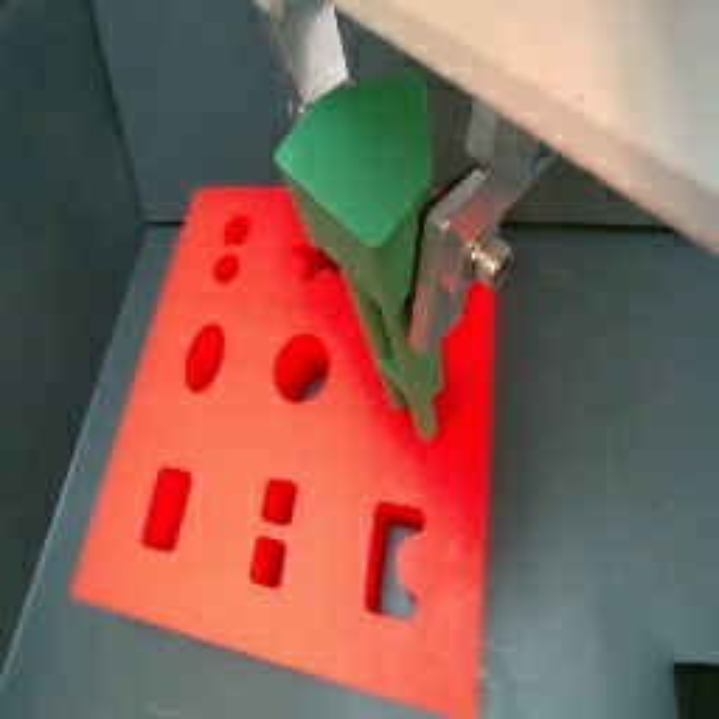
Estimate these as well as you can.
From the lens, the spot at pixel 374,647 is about 21.3cm away.
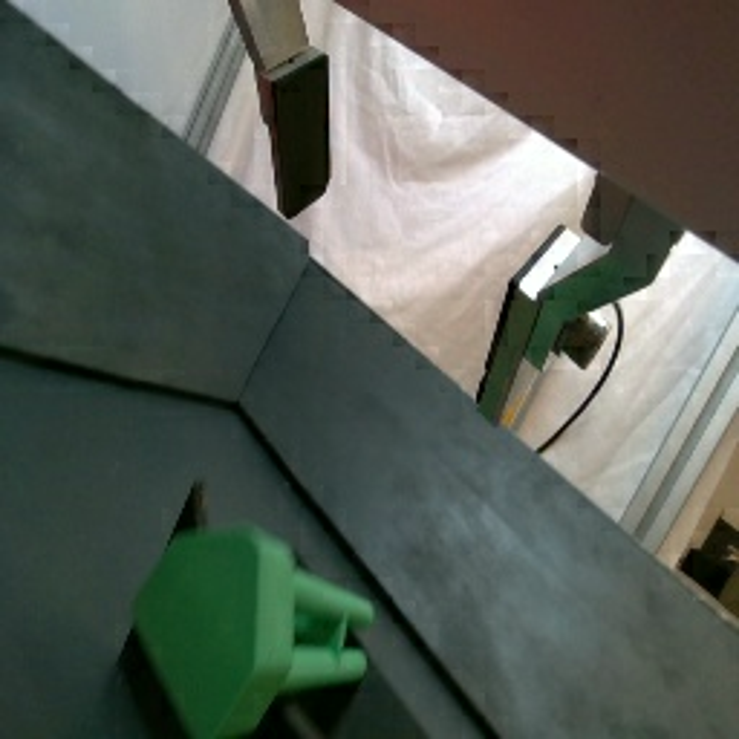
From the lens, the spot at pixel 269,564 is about 12.9cm away.
